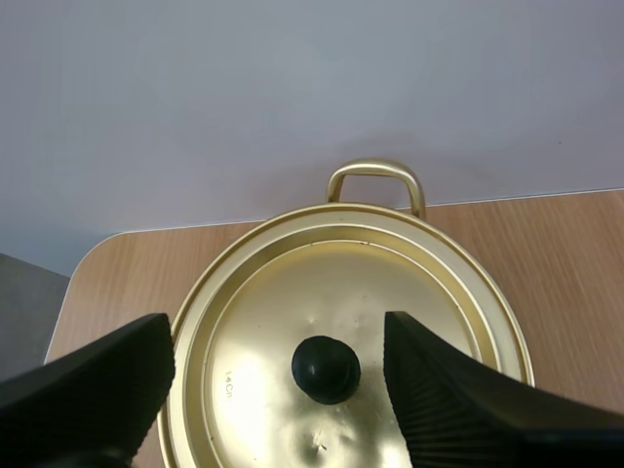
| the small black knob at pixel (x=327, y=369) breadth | 3.0 centimetres. |
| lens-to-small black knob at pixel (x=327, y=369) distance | 14.8 centimetres. |
